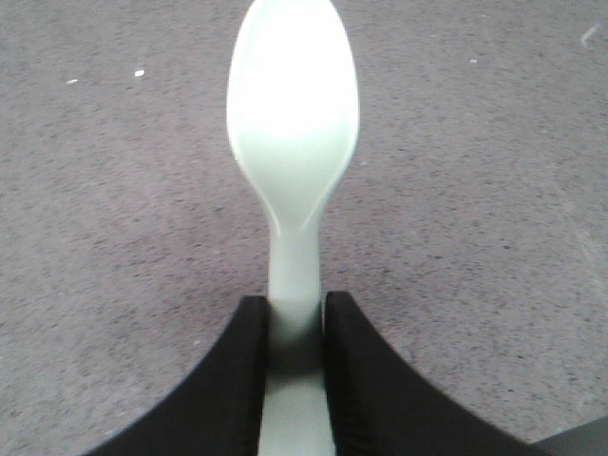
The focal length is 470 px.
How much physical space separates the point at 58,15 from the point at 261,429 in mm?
434

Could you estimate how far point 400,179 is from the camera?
0.400 metres

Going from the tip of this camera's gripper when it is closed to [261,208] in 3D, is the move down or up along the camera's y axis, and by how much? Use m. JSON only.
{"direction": "up", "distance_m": 0.030}

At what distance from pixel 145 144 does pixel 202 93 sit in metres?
0.067

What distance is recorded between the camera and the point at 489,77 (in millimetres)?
435

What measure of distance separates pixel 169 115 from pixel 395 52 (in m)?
0.213

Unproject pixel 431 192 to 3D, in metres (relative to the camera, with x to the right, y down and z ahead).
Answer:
(0.116, -0.013, 0.398)

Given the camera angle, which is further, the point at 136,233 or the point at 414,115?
the point at 414,115

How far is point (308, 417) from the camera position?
0.111m

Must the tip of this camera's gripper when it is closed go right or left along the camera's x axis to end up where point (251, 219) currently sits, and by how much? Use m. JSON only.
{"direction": "left", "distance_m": 0.035}

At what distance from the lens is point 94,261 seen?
36.1 centimetres

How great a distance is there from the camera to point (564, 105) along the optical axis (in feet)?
1.409

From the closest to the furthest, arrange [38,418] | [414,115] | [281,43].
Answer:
[281,43], [38,418], [414,115]

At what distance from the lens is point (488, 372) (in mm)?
357

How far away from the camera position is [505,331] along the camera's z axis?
36.8cm

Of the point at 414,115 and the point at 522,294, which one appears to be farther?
the point at 414,115

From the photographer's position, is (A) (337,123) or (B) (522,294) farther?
(B) (522,294)

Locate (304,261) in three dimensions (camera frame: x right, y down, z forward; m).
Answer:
(0.002, 0.013, 0.115)

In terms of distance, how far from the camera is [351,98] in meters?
0.120

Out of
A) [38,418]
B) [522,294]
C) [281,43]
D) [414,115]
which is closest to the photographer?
[281,43]

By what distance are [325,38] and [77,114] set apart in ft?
1.116

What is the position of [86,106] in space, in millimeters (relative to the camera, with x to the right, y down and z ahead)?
(-174, -85, 398)

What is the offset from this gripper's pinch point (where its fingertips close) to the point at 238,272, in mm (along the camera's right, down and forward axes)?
(-43, 20, 246)

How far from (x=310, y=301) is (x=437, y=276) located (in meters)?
0.287

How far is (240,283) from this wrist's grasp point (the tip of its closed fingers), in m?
0.249

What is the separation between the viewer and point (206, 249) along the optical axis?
36.9 cm

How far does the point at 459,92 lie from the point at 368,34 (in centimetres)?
10.0
